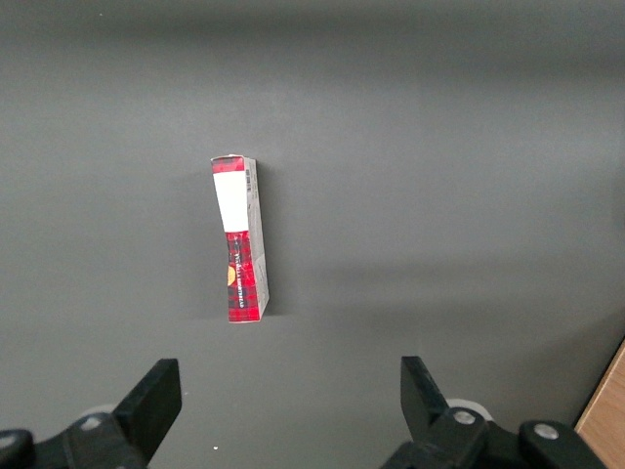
Query: What's the range from the camera to the red-and-grey carton at (240, 240) (metres)?
Result: That's 0.470 meters.
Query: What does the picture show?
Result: A slim red and white plaid box sits on a grey surface in front of an open black gripper.
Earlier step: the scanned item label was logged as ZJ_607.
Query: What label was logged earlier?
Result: ZJ_607
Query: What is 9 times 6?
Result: 54
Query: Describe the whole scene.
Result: A narrow red and white box with a plaid pattern lies on a plain grey surface. Two black gripper fingers reach in from the bottom edge of the photo. A piece of something wood-coloured shows in the lower right corner.
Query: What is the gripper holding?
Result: Nothing
Query: Looking at this photo, what's the depth of point (460, 63) (metres)?
Result: Close to 0.490 meters.
